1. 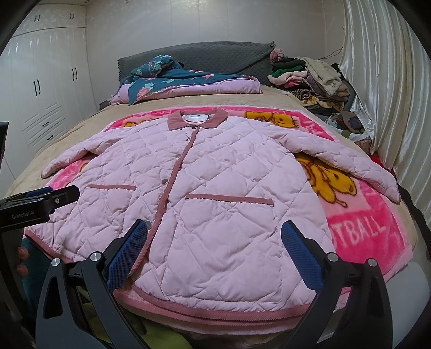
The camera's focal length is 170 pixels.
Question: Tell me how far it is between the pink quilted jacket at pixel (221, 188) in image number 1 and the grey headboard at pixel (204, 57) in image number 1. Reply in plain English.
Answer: They're about 2136 mm apart.

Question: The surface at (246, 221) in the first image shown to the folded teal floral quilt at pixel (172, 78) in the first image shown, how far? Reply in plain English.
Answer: Around 1629 mm, point to point.

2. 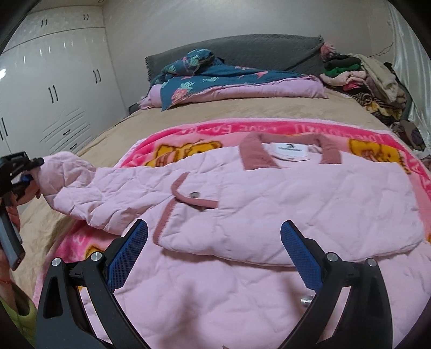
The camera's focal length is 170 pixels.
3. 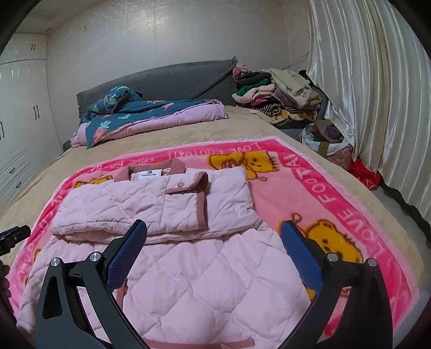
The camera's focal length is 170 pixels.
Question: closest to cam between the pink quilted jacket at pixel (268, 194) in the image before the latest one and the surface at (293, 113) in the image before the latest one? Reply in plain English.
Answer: The pink quilted jacket at pixel (268, 194) in the image before the latest one is the nearer one.

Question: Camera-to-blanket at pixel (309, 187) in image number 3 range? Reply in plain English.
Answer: Around 406 mm.

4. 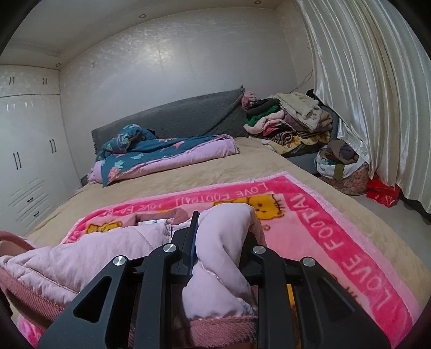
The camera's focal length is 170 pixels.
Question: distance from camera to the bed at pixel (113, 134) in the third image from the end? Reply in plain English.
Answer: Maybe 968 mm.

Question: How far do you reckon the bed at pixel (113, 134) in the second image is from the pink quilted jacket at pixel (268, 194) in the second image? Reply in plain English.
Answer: That's roughly 1133 mm.

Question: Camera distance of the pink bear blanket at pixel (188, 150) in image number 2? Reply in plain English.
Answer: That's 466 mm.

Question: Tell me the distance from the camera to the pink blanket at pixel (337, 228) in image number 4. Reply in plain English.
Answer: The depth is 329 mm.

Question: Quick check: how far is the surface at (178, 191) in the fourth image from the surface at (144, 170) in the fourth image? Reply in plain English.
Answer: My estimate is 553 mm.

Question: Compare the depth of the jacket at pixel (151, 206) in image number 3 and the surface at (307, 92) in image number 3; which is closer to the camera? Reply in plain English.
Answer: The jacket at pixel (151, 206) in image number 3 is nearer the lens.

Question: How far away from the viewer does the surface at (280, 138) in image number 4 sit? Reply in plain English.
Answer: Depth: 1463 mm.

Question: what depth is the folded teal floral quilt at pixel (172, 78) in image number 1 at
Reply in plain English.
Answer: 1389 mm from the camera.

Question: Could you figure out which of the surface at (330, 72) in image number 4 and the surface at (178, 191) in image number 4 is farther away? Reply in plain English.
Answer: That's the surface at (330, 72) in image number 4.

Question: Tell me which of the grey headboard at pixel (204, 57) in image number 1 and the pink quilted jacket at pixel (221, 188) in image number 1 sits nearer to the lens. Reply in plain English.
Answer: the pink quilted jacket

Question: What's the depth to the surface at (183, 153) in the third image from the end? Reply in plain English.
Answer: 459 mm from the camera.

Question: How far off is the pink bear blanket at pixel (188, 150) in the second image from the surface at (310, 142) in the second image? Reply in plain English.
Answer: It comes to 334 mm.

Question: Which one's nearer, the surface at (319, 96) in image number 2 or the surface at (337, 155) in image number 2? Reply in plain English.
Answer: Going with the surface at (337, 155) in image number 2.

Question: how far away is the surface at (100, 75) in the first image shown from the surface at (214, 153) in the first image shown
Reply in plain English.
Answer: approx 2961 mm

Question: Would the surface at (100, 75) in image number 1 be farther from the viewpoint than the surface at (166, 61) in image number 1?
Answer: yes

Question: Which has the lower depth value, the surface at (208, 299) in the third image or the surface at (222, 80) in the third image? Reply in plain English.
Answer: The surface at (208, 299) in the third image is nearer.

